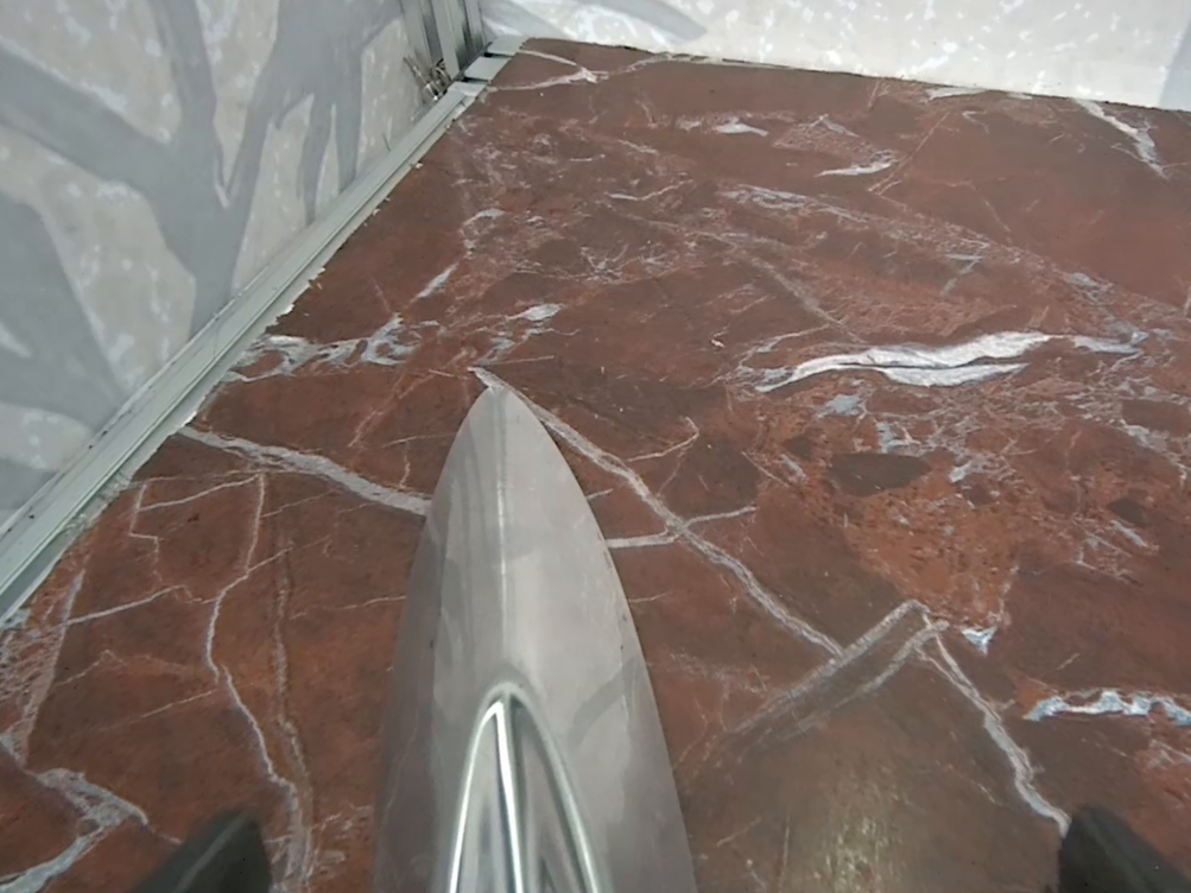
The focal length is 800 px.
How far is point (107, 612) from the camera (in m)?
0.204
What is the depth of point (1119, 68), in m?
0.396
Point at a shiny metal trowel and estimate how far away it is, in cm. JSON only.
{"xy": [536, 887], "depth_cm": 13.9}
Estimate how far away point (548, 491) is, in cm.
22.1
